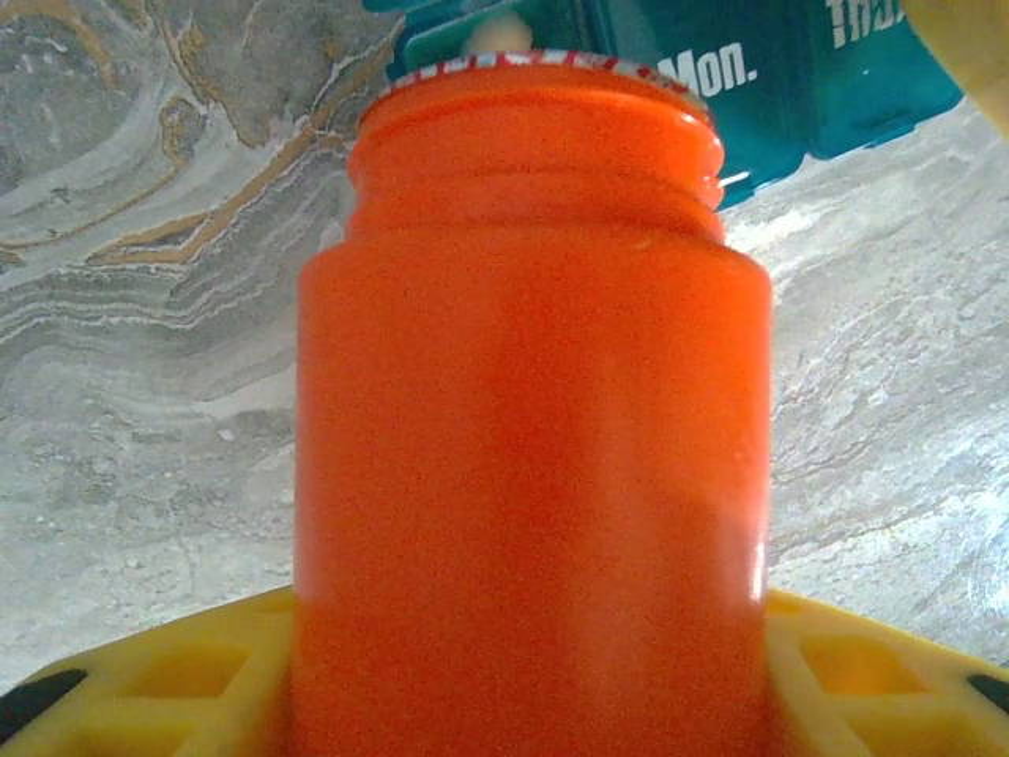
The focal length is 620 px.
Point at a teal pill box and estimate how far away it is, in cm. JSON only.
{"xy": [787, 78], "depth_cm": 9.1}
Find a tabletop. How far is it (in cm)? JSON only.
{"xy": [141, 314], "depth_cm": 11.1}
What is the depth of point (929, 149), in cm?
12.7
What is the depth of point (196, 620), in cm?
7.3
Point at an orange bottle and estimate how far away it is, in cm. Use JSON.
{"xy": [535, 440], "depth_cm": 5.3}
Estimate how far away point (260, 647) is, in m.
0.067
